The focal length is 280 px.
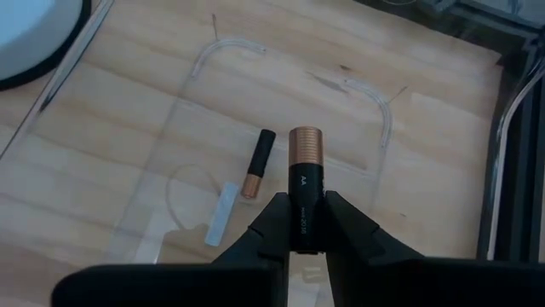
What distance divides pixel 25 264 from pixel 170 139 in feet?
0.341

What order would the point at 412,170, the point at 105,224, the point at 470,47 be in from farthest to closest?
the point at 470,47 > the point at 412,170 > the point at 105,224

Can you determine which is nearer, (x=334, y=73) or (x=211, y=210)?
(x=211, y=210)

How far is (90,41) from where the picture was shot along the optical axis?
18.7cm

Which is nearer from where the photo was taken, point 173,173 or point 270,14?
point 173,173

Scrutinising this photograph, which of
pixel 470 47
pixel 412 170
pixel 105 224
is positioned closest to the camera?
pixel 105 224

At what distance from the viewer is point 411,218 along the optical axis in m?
0.184

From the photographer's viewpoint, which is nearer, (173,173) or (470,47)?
(173,173)

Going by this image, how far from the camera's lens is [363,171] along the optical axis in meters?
0.188

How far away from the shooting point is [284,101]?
193mm

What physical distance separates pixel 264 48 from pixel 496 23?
0.590 feet

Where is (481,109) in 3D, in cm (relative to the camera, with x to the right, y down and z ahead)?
(15.8, -3.5, 21.0)

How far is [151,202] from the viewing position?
6.61 inches

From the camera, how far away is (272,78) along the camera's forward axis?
7.70 inches

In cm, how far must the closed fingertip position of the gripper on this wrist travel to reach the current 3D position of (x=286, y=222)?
3.2

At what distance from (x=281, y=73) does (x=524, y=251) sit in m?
0.194

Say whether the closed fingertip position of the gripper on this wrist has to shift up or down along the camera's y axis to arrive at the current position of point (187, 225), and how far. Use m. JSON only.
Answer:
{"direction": "down", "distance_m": 0.024}

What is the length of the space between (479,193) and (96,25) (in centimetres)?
29.2

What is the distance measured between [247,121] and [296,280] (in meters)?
0.105

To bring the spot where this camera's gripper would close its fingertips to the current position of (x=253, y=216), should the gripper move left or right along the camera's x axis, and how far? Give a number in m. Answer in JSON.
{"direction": "left", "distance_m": 0.024}

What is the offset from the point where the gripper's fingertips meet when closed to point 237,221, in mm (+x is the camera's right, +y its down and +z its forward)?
(-34, 22, 62)

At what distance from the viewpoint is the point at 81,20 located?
0.607 ft

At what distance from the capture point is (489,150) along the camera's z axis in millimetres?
202

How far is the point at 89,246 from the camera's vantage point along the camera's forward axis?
159mm

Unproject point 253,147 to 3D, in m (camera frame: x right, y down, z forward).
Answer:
(-0.014, -0.005, 0.184)

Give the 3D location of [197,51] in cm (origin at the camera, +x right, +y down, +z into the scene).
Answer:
(-5.4, -7.2, 19.4)

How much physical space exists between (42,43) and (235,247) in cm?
18.3
